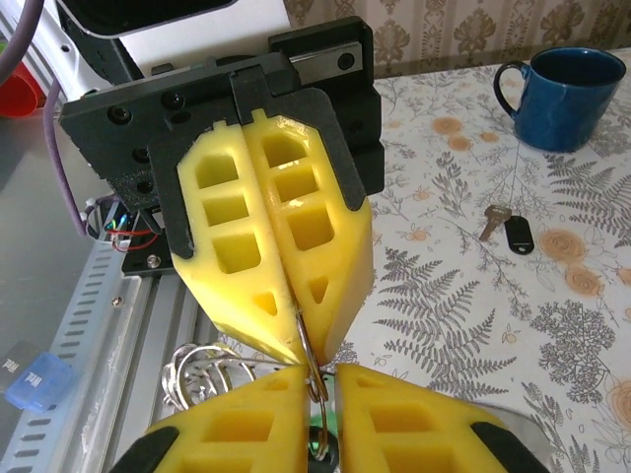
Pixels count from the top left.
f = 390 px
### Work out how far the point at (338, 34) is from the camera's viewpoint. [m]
Depth: 0.129 m.

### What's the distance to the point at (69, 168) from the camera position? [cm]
It's about 52.2 cm away.

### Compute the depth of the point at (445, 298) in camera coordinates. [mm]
About 336 mm from the camera.

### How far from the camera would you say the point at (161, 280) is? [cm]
I'd estimate 38.4 cm.

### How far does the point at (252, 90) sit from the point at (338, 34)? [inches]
Roughly 1.6 in.

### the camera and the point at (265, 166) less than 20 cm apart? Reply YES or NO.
YES

